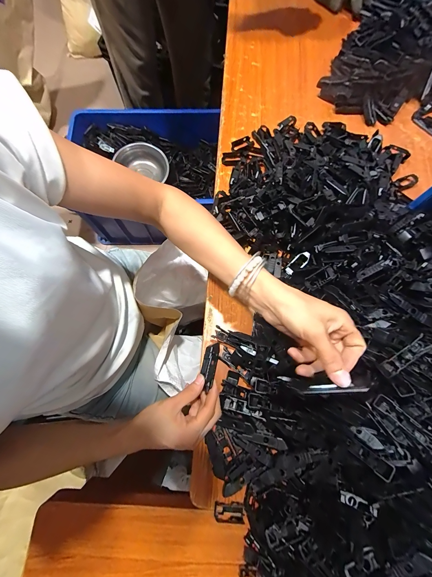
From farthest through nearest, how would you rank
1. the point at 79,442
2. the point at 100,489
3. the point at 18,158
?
the point at 100,489
the point at 79,442
the point at 18,158

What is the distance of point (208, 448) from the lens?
1.094 feet

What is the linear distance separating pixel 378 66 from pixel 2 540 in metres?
1.488

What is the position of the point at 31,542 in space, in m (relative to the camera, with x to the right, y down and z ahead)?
(-0.233, 0.321, 0.296)

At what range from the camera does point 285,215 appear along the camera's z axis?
385 mm

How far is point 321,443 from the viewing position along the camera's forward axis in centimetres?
29.9

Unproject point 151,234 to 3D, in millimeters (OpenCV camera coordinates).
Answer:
(-275, -231, 1003)

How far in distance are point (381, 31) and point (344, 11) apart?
0.172 m

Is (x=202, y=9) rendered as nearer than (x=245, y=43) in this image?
No

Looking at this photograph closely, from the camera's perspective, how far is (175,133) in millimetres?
962

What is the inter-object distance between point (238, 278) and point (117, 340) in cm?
21.6

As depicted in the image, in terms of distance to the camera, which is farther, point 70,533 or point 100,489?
point 100,489

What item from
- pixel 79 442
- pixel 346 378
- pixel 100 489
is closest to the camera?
pixel 346 378

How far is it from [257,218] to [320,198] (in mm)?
102

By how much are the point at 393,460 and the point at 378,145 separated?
539 mm

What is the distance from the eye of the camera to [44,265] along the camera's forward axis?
0.634 ft

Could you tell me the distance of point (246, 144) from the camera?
0.490 meters

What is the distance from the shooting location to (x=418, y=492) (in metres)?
0.256

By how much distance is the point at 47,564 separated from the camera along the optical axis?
29.5cm

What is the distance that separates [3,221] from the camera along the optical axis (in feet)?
0.567

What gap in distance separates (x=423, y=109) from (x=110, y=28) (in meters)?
0.904

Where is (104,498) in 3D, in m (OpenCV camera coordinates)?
(-0.157, 0.295, 0.329)
